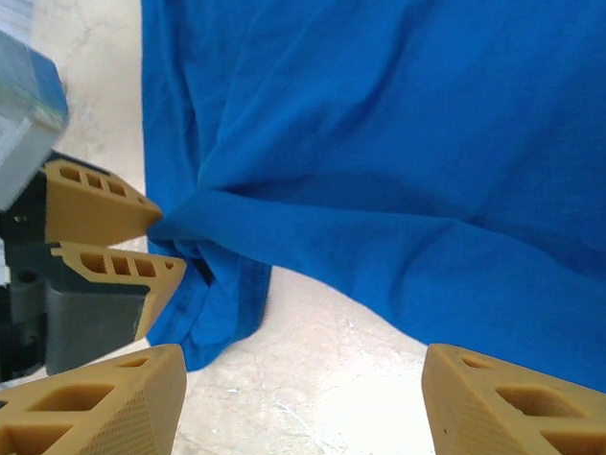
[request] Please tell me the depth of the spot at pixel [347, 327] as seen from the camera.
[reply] 214 mm.
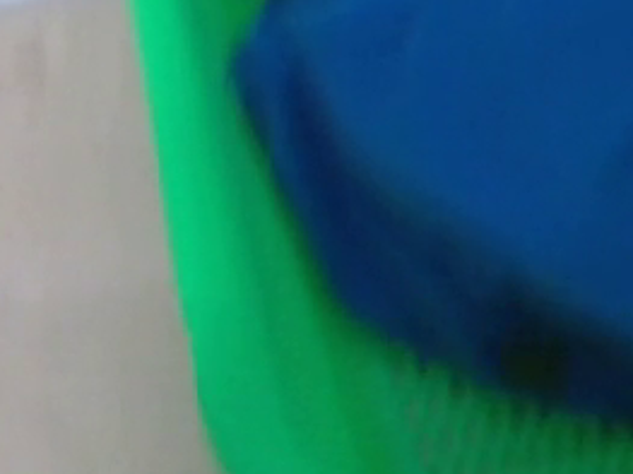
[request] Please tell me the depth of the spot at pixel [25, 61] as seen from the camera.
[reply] 402 mm.
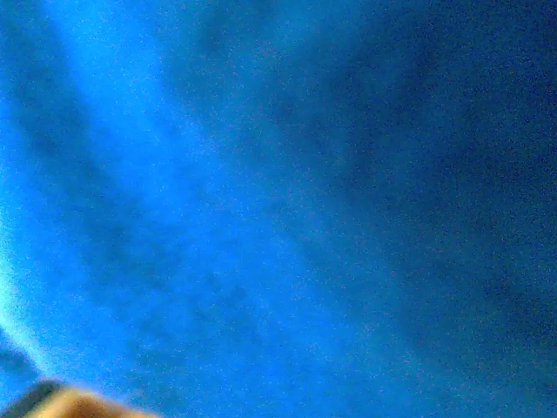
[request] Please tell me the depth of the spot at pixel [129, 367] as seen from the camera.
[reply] 31 mm.
